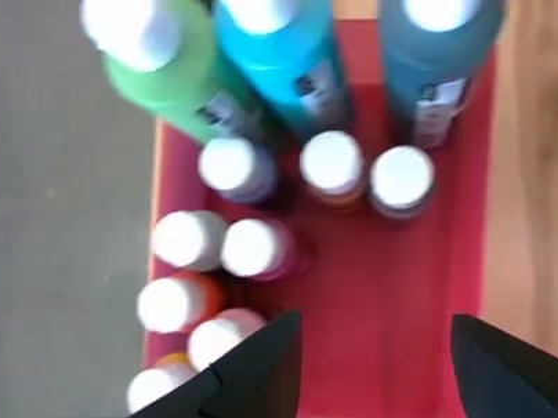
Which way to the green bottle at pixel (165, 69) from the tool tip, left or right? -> Left.
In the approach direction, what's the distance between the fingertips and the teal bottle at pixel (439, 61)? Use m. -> Looks like 0.091 m.
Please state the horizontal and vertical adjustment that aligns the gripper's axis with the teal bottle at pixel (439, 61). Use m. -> In gripper coordinates, pointing the fingers straight at the teal bottle at pixel (439, 61) calls for a shift of 0.029 m to the right and 0.066 m up.
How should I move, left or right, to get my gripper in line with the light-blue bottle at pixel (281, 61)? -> Left for the light-blue bottle at pixel (281, 61).
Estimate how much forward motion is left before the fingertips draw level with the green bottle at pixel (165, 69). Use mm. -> About 99 mm along the axis.
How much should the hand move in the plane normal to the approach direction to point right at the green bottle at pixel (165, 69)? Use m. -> Go 0.080 m to the left and 0.064 m up.
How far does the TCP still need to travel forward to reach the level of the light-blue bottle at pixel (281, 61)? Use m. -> 0.102 m along the approach axis.
